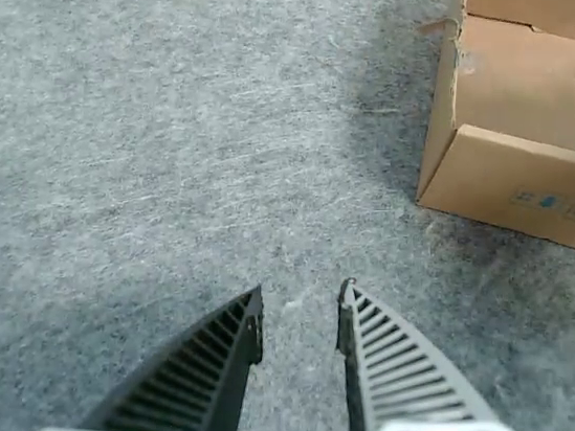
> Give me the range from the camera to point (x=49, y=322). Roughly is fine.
I'd estimate 18 cm.
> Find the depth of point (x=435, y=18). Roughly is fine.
About 29 cm.
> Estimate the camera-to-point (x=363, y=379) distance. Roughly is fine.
Approximately 9 cm.
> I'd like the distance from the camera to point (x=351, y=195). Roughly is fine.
Approximately 22 cm.
